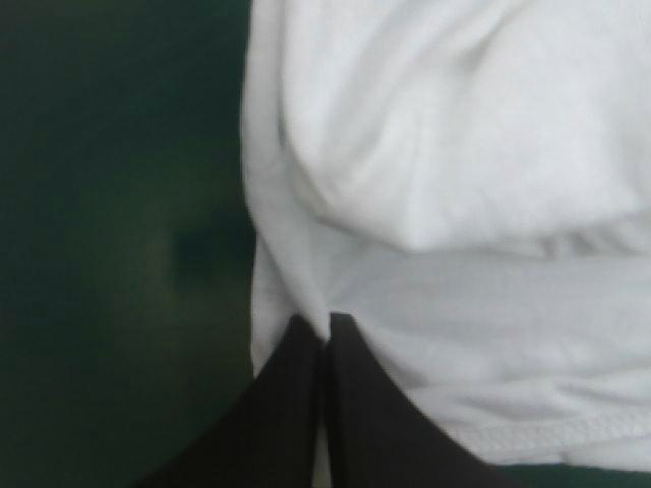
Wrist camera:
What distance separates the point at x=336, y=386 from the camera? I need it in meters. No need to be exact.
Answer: 0.09 m
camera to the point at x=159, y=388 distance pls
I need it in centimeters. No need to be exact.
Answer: 13 cm
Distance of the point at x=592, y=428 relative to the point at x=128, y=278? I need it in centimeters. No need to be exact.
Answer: 12 cm
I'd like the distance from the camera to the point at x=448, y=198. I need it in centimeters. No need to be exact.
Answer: 11 cm
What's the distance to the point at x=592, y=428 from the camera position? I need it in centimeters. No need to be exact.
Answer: 12 cm
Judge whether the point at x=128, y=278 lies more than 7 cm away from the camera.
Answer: yes
